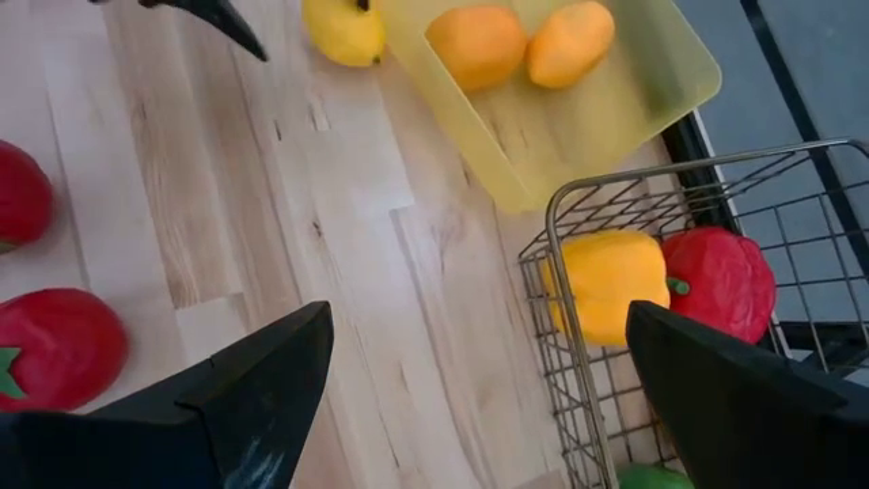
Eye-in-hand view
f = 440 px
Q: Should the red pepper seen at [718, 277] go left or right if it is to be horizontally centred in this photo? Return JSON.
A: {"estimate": "left"}
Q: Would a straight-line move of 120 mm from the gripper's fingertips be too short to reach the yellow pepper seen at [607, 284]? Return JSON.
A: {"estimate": true}
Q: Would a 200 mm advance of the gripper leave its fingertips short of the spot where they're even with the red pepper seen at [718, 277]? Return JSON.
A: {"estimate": false}
